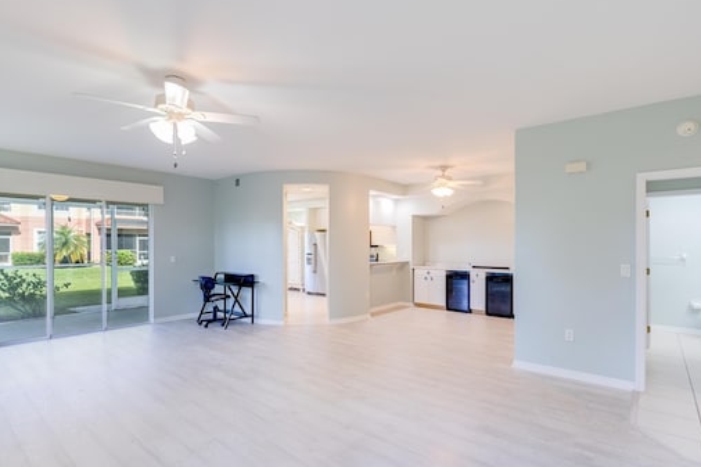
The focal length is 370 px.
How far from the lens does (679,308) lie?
19.0ft

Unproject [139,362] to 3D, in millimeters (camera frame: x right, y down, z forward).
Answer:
(-2479, 1507, 4279)

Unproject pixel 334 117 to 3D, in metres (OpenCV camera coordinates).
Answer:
(-0.16, -1.16, 3.66)

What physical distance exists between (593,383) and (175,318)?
20.8ft

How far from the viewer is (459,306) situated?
753cm

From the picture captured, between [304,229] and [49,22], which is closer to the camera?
[49,22]

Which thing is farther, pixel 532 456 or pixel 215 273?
pixel 215 273

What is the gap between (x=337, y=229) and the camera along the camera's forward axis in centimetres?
646

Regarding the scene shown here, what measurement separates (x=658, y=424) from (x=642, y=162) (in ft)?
7.31

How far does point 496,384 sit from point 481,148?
2920mm

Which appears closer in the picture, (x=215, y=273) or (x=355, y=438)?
(x=355, y=438)

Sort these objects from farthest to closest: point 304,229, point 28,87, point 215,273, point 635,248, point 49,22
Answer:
1. point 304,229
2. point 215,273
3. point 635,248
4. point 28,87
5. point 49,22

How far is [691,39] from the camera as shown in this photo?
233cm

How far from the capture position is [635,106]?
3.46 meters

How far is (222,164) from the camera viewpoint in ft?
19.3

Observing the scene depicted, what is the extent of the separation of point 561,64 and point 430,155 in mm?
2731

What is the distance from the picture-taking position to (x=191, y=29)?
2.12 meters

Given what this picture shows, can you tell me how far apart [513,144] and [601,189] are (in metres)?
1.33

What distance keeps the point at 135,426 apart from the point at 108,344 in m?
2.82

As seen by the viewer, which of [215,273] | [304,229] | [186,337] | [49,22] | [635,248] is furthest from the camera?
[304,229]

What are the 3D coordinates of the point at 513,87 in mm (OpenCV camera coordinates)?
(1308, -1174, 2997)

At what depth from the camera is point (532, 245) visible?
161 inches

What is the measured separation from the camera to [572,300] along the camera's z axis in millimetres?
3836
